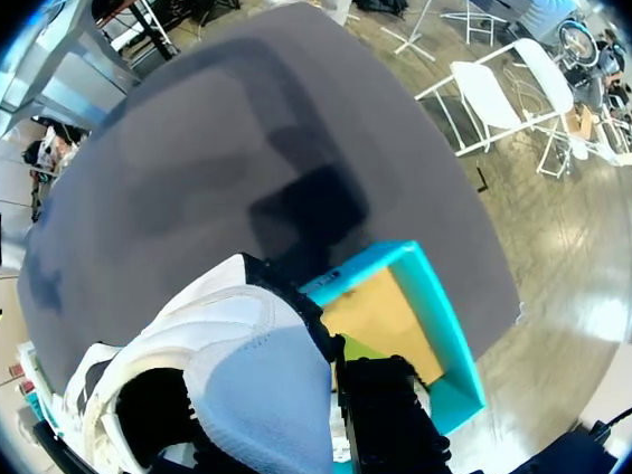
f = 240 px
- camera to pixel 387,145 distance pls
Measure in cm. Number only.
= 37.9
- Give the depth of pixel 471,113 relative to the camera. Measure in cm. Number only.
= 115.8
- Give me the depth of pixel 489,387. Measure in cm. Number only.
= 109.7
